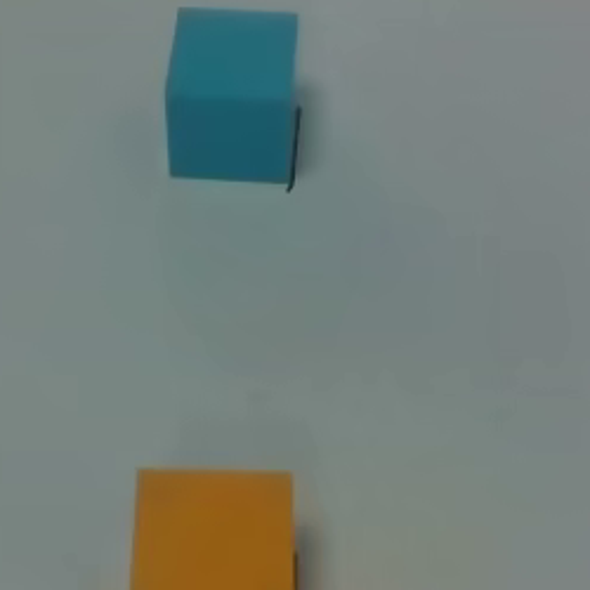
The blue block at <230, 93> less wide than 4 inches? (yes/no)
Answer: yes
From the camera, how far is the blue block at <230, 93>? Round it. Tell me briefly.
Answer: It's about 18 inches away.
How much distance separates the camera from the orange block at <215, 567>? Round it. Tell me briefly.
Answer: 14 inches from the camera.
